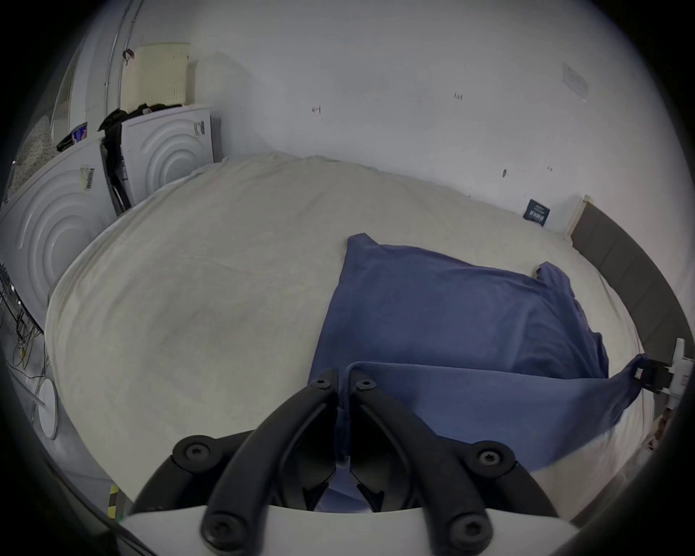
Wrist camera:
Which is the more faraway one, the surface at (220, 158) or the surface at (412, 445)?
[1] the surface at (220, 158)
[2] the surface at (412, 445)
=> 1
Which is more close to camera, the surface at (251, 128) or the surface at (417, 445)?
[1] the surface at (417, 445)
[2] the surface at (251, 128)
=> 1
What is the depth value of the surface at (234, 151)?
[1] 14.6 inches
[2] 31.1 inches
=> 2
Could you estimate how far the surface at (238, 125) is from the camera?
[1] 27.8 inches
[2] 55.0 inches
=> 1
